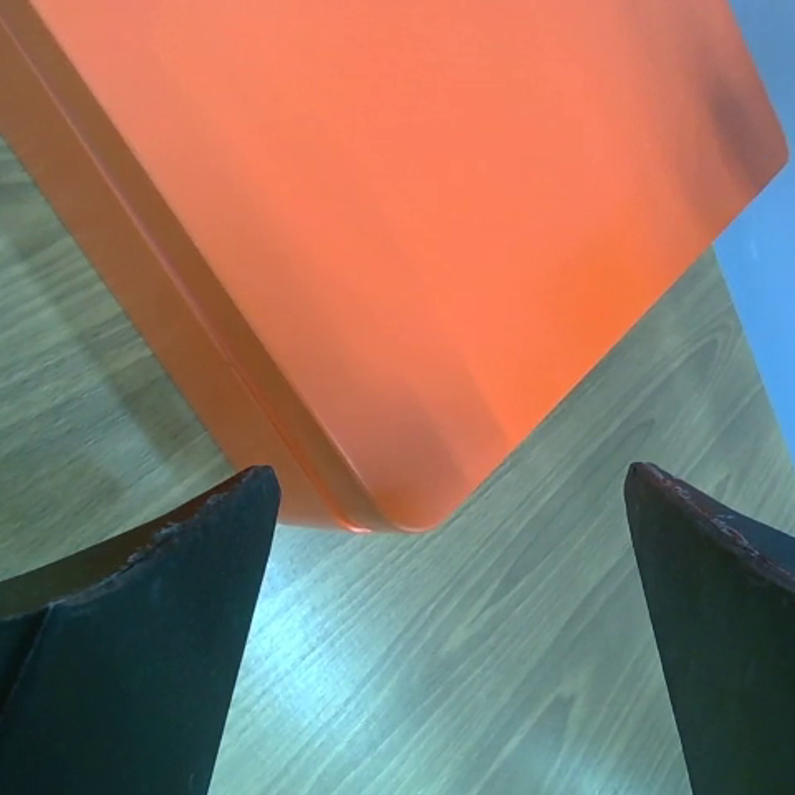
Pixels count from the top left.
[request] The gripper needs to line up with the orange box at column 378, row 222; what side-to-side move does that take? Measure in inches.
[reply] 0.7 in left
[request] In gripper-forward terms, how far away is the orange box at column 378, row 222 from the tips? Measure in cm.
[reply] roughly 6.6 cm
